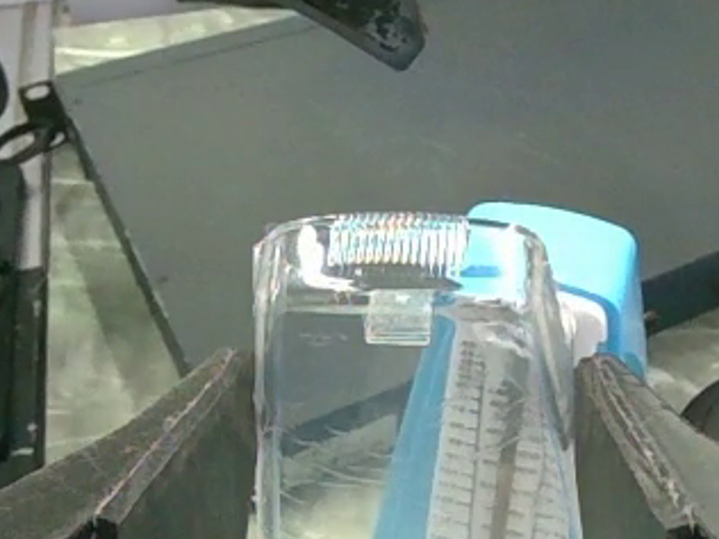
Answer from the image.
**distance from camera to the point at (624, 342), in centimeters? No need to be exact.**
Roughly 20cm.

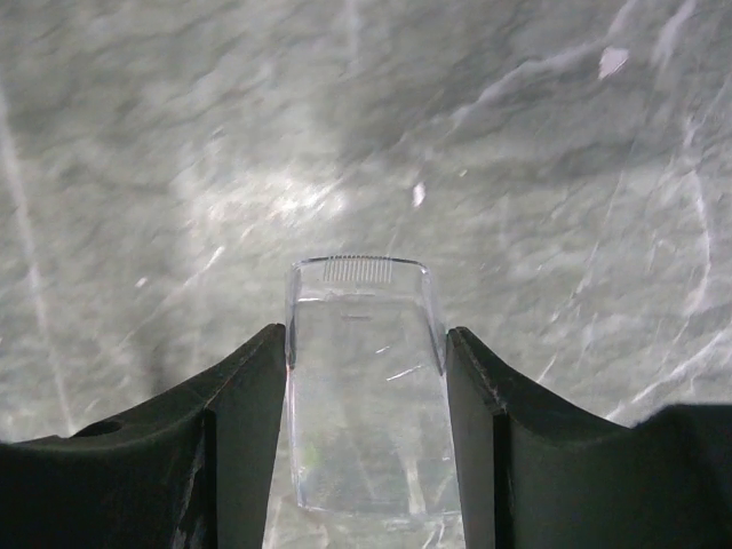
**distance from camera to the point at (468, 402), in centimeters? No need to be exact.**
Roughly 10cm.

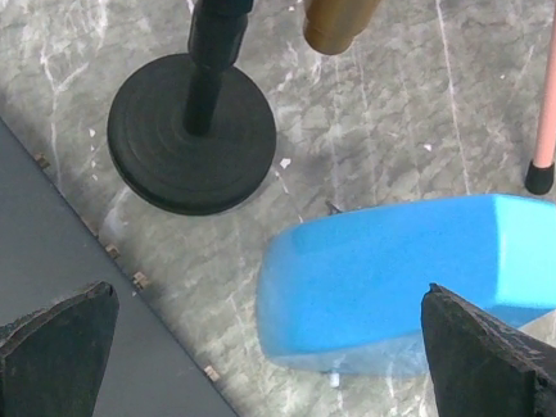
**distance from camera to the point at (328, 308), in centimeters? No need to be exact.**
Roughly 27cm.

